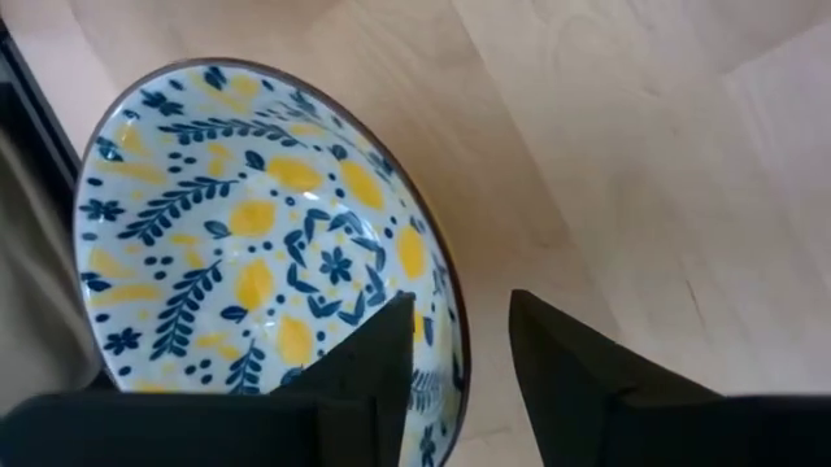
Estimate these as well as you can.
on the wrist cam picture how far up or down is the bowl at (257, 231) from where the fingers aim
6 mm up
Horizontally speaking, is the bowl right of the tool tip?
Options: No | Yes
No
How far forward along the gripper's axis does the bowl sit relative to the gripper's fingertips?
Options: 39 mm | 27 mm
39 mm
